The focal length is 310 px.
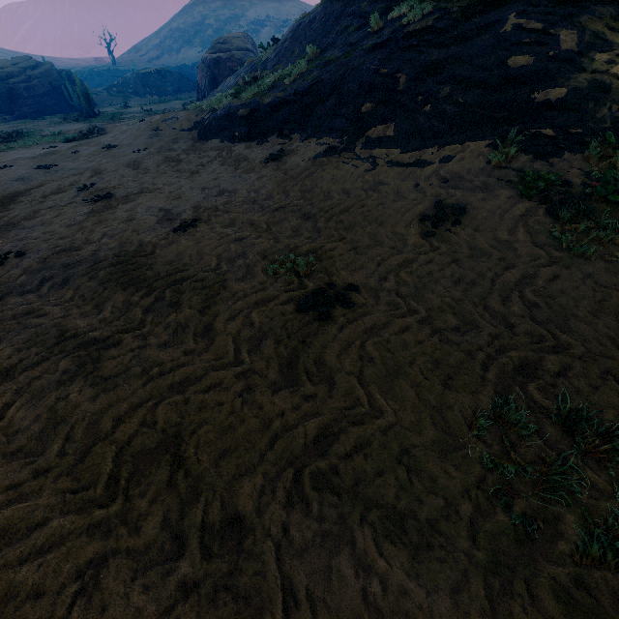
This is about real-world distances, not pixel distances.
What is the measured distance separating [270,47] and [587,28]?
15.6 meters

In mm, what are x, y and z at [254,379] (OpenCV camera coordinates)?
(-507, 651, 2873)

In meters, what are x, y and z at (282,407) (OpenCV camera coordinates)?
(-0.22, 0.83, 2.61)

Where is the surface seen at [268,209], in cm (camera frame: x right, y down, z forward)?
(-83, -203, 628)

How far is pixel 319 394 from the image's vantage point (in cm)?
270

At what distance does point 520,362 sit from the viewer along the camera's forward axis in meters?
2.82

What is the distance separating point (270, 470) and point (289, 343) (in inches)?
50.0

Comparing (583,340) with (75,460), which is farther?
(583,340)

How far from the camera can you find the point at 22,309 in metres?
4.03

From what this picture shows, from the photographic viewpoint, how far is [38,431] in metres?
2.48

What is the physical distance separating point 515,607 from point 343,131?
8651 mm

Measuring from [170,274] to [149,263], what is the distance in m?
0.60

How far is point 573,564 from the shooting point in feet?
5.56

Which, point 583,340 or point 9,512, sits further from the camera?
point 583,340

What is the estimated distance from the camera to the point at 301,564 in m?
1.76

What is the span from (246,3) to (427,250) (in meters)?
102

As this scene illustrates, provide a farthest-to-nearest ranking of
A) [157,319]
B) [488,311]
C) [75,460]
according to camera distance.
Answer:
[157,319] > [488,311] > [75,460]

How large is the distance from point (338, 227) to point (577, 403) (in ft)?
12.7

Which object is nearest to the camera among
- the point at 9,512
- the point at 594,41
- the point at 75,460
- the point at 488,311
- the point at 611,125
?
the point at 9,512

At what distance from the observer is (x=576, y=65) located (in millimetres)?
5496

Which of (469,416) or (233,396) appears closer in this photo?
(469,416)

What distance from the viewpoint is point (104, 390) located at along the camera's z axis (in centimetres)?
287

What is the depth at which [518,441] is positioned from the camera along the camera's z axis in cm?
225
